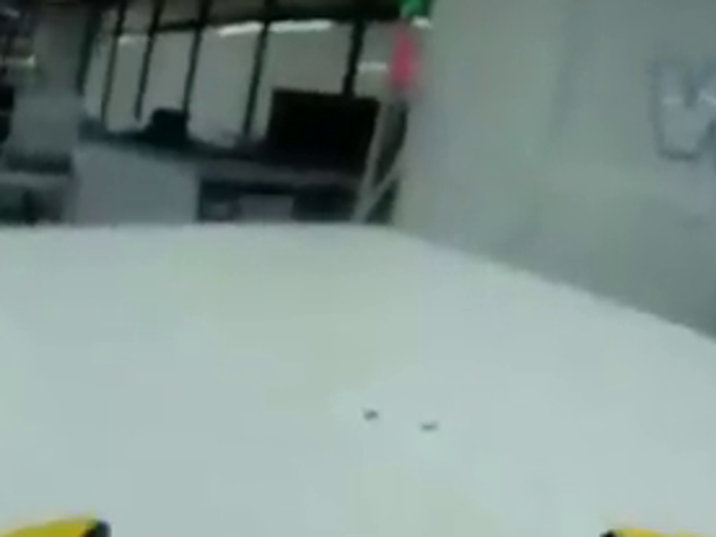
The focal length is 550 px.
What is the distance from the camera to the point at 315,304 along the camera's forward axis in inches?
19.87

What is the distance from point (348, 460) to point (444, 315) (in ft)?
1.006

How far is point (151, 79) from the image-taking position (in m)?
5.073

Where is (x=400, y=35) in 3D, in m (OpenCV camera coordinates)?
(0.326, -1.708, 3.762)

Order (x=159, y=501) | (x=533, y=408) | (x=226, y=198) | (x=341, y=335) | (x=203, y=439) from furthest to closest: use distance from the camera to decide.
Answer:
1. (x=226, y=198)
2. (x=341, y=335)
3. (x=533, y=408)
4. (x=203, y=439)
5. (x=159, y=501)

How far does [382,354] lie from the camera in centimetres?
41.5

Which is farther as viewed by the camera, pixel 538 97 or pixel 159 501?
pixel 538 97

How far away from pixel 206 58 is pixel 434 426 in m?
5.056

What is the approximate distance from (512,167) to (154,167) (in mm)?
2108

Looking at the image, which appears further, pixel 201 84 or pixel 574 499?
pixel 201 84

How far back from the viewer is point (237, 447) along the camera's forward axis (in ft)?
0.827

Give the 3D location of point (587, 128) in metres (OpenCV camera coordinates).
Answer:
(1.337, -0.813, 2.926)

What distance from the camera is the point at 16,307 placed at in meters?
0.348

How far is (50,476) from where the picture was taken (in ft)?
0.631

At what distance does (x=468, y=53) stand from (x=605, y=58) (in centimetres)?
95.6

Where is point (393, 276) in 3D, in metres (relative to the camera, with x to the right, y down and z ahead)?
(0.044, 0.010, 0.684)

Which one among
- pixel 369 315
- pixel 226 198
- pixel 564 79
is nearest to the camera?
pixel 369 315

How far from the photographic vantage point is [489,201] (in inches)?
132.38

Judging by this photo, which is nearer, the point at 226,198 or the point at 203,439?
the point at 203,439

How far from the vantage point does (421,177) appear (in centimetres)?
368.2

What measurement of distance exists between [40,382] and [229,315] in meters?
0.190

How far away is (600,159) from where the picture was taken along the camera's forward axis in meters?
2.886

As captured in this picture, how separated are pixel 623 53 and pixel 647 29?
209 millimetres
